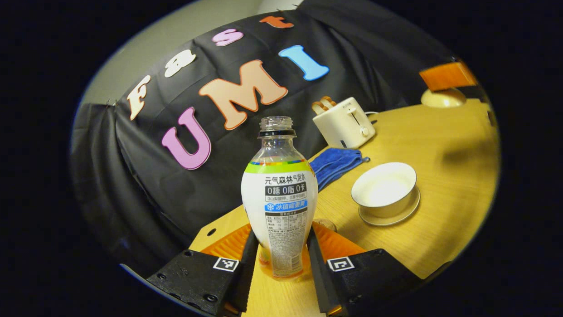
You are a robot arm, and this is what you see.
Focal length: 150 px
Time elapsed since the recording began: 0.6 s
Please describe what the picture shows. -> A fisheye view shows a gripper with orange fingers around a clear, labelled bottle at a wooden table holding a white cup on a saucer, a toaster and a blue cloth-like item, with colourful letters reading "Fast UMI" on a black backdrop.
Can you tell how far the point at (x=348, y=178) is from the camera? -> Approx. 0.295 m.
What's farther from the viewpoint: the spot at (x=327, y=223) or the teacup at (x=385, y=190)? -> The spot at (x=327, y=223).
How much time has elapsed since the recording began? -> 0.6 s
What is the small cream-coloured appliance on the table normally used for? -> Toasting bread
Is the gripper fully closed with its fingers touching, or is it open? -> The gripper is open, with its fingers apart on either side of an object.
